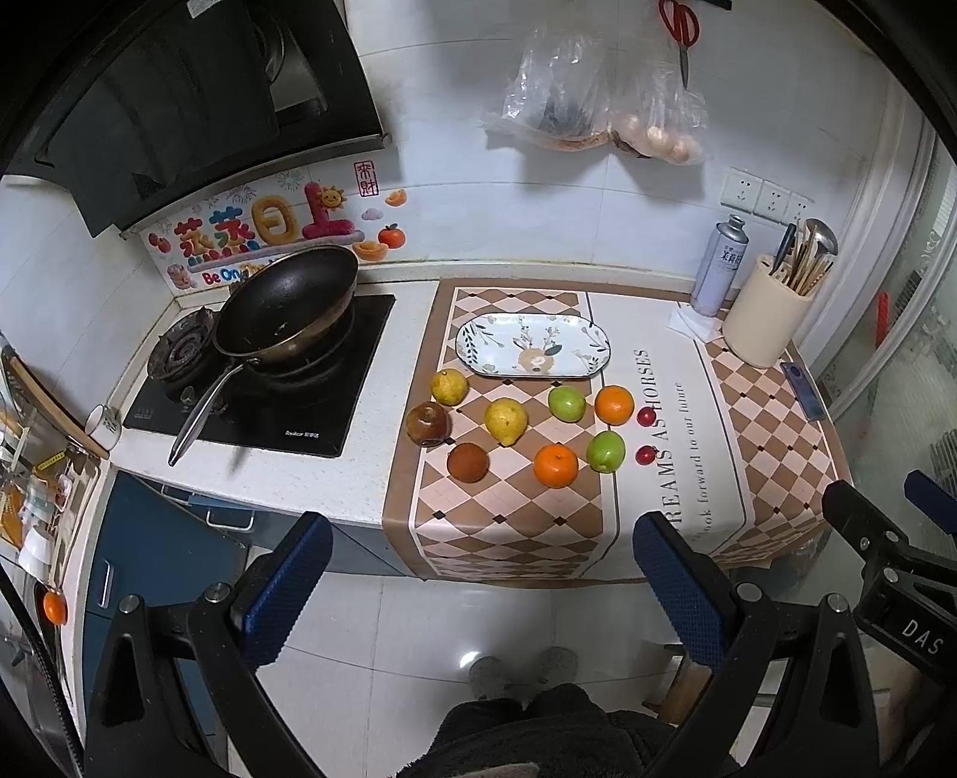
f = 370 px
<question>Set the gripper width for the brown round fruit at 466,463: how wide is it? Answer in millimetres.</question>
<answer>About 58mm.</answer>
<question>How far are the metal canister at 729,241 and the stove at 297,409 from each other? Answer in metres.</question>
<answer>The distance is about 0.905m.</answer>
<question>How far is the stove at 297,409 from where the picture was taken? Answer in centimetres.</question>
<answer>I'd estimate 61.3cm.</answer>
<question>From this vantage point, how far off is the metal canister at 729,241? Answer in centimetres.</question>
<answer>It's roughly 56.3cm from the lens.</answer>
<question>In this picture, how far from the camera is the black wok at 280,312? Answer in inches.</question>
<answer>Close to 27.0in.</answer>
